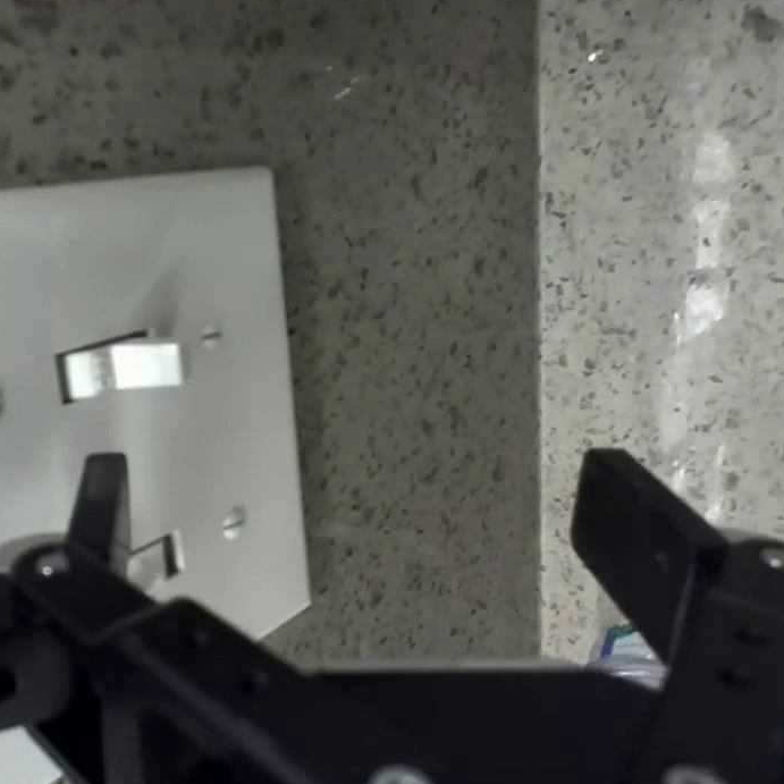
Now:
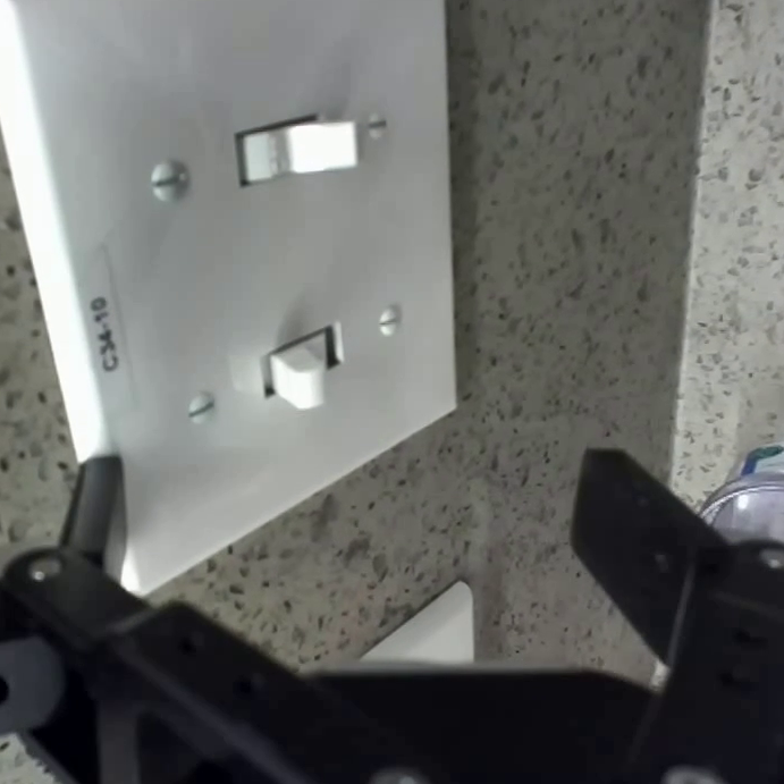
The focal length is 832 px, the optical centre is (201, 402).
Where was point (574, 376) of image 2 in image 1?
[434, 558]
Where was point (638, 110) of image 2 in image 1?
[478, 305]
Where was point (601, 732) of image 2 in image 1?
on the gripper
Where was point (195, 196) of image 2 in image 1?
[11, 418]
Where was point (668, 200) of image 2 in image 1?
[515, 384]
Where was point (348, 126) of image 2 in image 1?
[173, 346]
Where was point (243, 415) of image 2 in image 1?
hidden
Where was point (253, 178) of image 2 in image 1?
[77, 396]
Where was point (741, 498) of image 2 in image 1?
hidden
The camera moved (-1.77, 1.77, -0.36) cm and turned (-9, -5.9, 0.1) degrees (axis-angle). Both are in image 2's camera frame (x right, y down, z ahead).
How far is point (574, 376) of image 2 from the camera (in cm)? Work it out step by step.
Same point in image 1: (434, 558)
Lens distortion: small
Corrected for the turn = (434, 558) rotated by (9, 5.9, -0.1) degrees = (525, 428)
Shift in y = 428 - 376 = 52 px
Pixels from centre = 428 - 402 = 26 px
Depth = (focal length * move down - pixels from centre * move ahead) / shift = (832 * 1.77 - 26 * (-0.36)) / 52 = (1472.64 - (-9.36)) / 52 = 1482 / 52 = 28.5 cm
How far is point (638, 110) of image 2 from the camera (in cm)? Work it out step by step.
Same point in image 1: (478, 305)
Lens distortion: small
Corrected for the turn = (478, 305) rotated by (9, 5.9, -0.1) degrees = (588, 161)
Shift in y = 161 - 110 = 51 px
Pixels from centre = 161 - 402 = -241 px
Depth = (focal length * move down - pixels from centre * move ahead) / shift = (832 * 1.77 - (-241) * (-0.36)) / 51 = (1472.64 - 86.76) / 51 = 1385.88 / 51 = 27.2 cm
